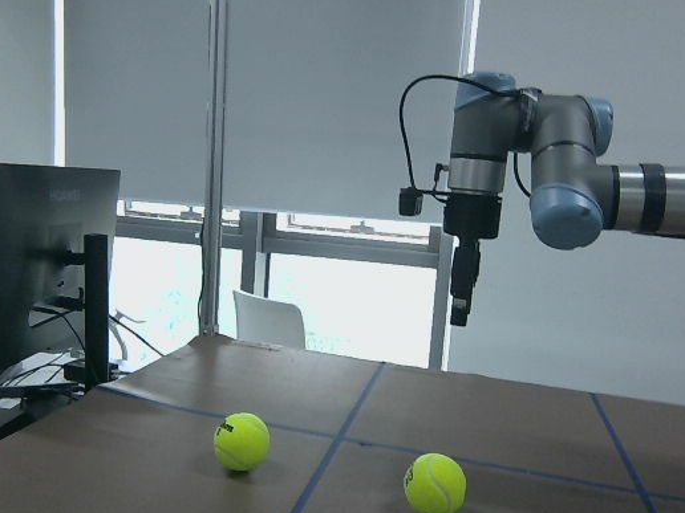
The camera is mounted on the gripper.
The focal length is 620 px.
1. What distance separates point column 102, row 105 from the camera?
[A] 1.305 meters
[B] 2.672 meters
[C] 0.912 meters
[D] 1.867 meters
[B] 2.672 meters
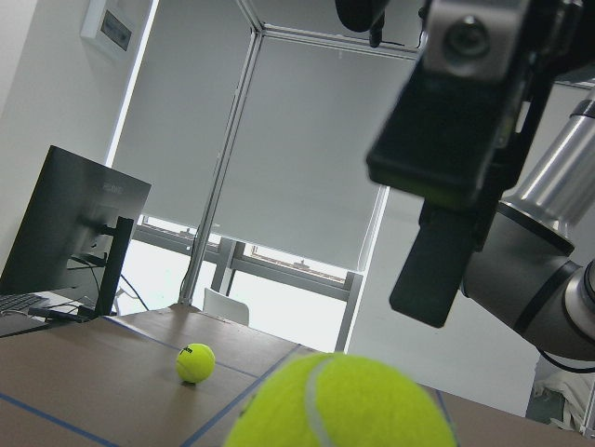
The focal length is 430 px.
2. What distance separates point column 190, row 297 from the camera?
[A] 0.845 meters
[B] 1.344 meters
[B] 1.344 meters
